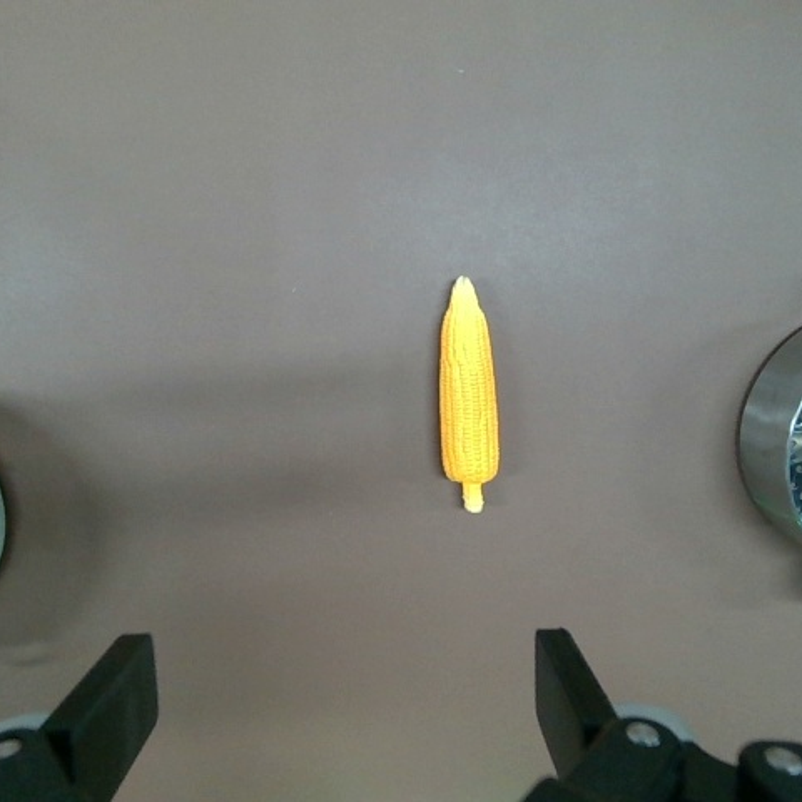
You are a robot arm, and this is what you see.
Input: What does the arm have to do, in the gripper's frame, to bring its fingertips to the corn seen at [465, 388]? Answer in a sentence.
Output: To land the fingertips on the corn seen at [465, 388], translate the gripper 79 mm to the right, 27 mm up and 399 mm forward.
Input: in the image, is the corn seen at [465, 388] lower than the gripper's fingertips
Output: No.
